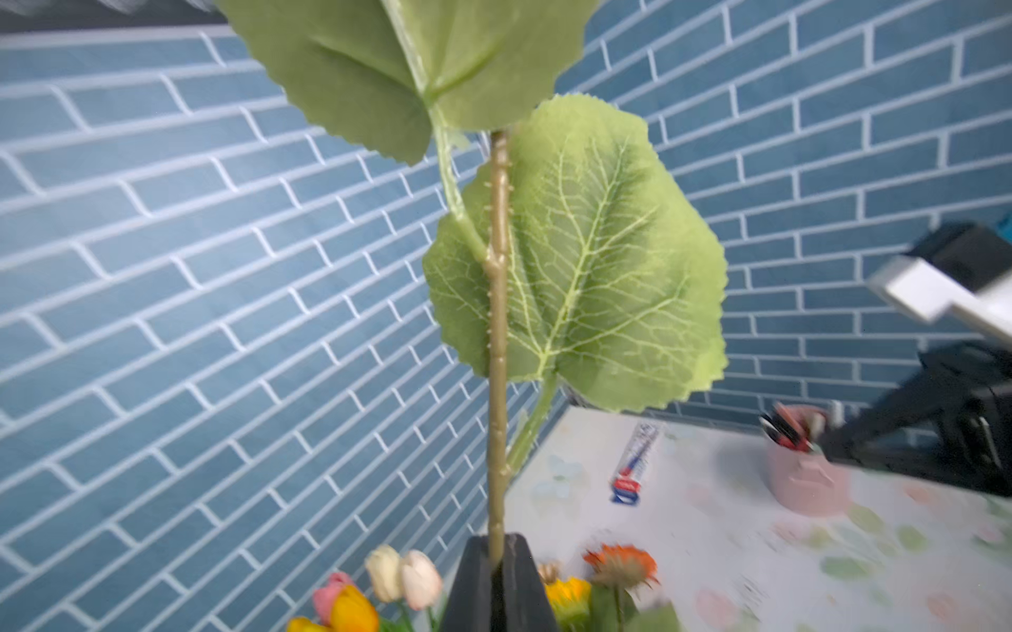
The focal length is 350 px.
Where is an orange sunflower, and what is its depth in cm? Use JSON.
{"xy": [623, 564], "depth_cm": 48.8}
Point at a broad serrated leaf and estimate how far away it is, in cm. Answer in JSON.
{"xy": [616, 259], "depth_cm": 8.4}
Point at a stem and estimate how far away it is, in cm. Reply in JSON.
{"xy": [497, 483], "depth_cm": 8.9}
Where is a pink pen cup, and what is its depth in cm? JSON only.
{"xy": [809, 483], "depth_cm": 48.7}
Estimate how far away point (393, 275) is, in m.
0.603
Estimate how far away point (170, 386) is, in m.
0.413
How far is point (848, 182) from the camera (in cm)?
46.5
